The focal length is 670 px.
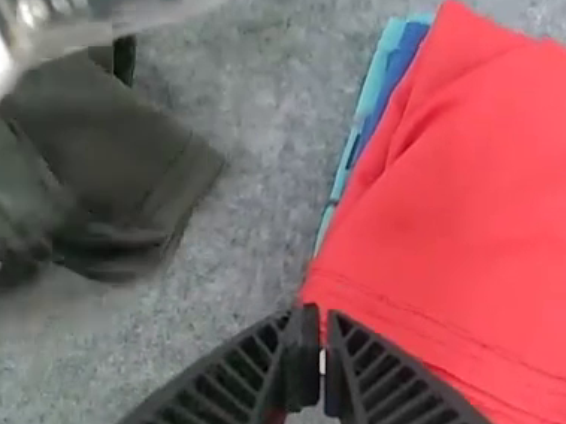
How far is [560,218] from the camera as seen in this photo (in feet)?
0.915

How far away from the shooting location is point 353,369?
116mm

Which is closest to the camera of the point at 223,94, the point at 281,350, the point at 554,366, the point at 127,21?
the point at 127,21

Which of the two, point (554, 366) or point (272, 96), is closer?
point (554, 366)

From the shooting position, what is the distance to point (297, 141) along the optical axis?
0.329 meters

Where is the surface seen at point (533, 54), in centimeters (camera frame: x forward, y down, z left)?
(28.3, -6.9, -10.9)

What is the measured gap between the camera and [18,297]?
0.292 metres

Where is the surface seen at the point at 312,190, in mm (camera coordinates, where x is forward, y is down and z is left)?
(327, -11, -14)

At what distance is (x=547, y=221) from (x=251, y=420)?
21.3 centimetres

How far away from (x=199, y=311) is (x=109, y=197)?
0.064m

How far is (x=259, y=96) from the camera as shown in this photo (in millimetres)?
328

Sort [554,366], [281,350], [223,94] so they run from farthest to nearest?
1. [223,94]
2. [554,366]
3. [281,350]

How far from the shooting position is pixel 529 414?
0.263 m

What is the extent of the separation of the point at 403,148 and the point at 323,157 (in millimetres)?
57

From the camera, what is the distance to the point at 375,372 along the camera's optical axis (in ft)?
0.377

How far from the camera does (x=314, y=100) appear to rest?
0.333 meters

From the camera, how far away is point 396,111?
298 millimetres

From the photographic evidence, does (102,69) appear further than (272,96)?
No

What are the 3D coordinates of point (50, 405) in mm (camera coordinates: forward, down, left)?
(289, 79, 94)

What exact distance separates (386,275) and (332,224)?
0.108 ft

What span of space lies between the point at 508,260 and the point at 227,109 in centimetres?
14.7

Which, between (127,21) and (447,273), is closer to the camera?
(127,21)

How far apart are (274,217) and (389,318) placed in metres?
0.084
